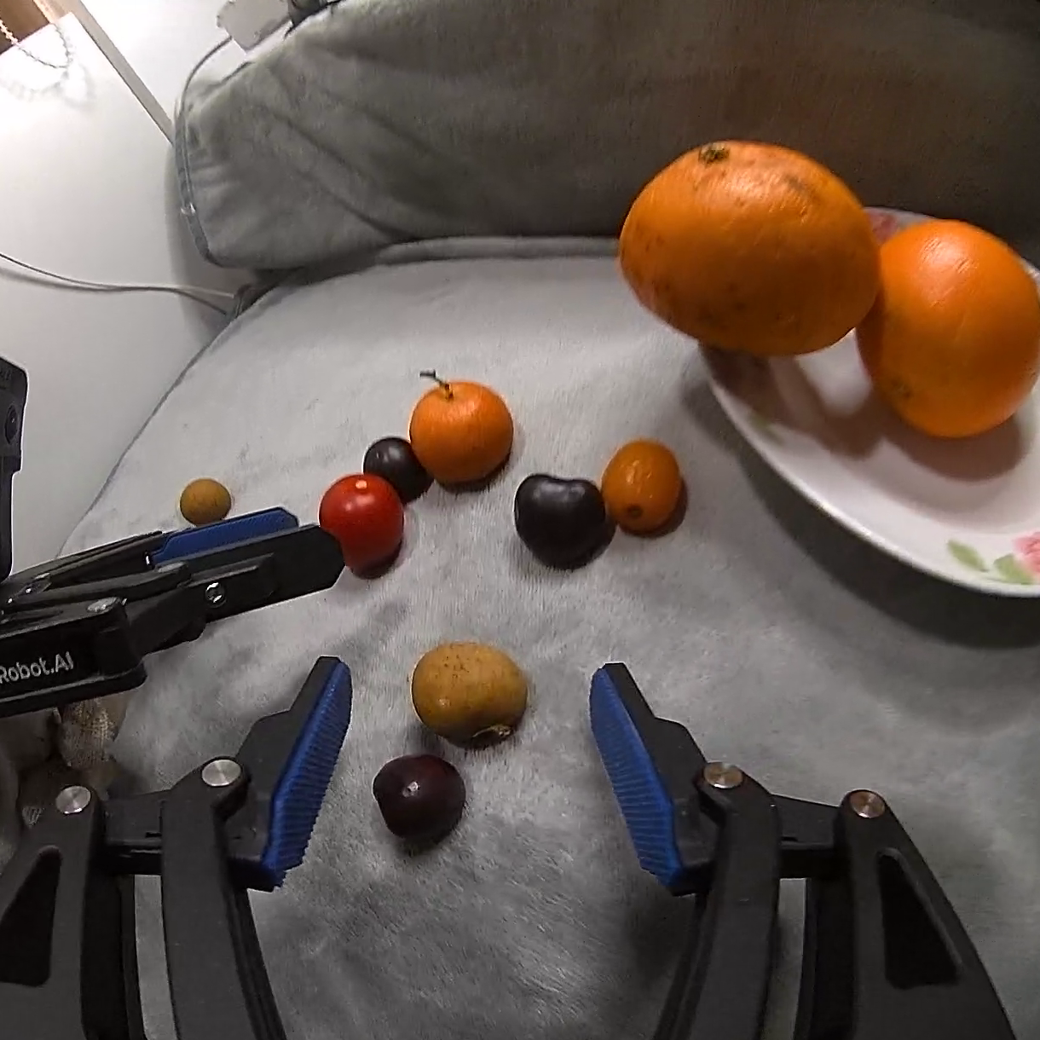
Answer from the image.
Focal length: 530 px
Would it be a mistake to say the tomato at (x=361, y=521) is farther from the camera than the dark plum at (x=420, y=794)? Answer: no
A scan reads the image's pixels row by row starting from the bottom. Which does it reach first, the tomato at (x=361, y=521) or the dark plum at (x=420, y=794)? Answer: the dark plum
